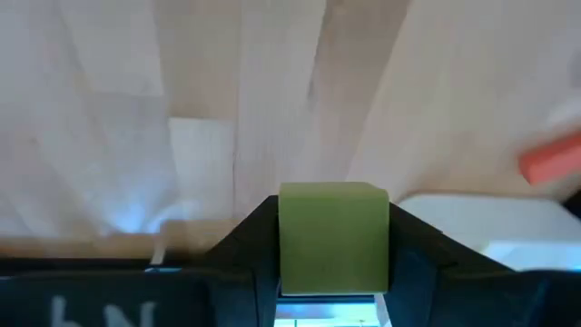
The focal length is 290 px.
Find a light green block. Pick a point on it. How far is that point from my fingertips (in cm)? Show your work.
Where the fingertips would meet: pixel (319, 212), depth: about 10.9 cm
Light green block: pixel (332, 238), depth: about 8.2 cm
Forward = object depth - fingertip depth = 8.2 - 10.9 = -2.7 cm
Right of the fingertips: about 0.1 cm
Down from the fingertips: about 0.3 cm
Distance = sqrt(forward^2 + right^2 + down^2) = sqrt((-2.7)^2 + 0.1^2 + 0.3^2) = 2.7 cm
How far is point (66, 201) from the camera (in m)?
0.251
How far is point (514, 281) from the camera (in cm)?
3.8
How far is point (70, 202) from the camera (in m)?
0.252
